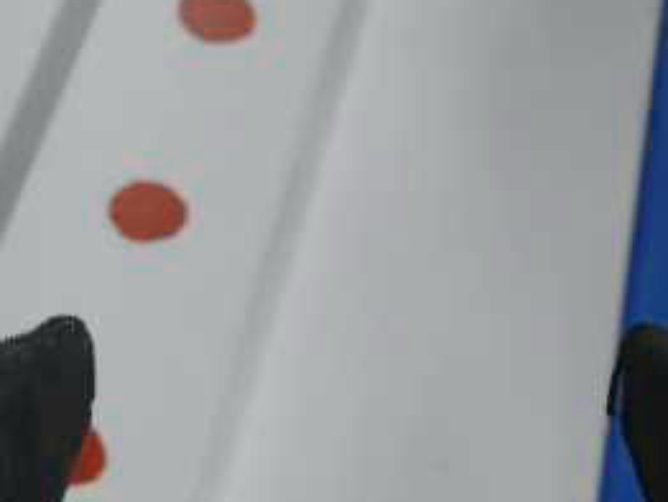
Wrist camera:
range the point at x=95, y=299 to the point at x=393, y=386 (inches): 3
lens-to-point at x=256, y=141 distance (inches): 15
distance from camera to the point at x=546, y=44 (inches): 17
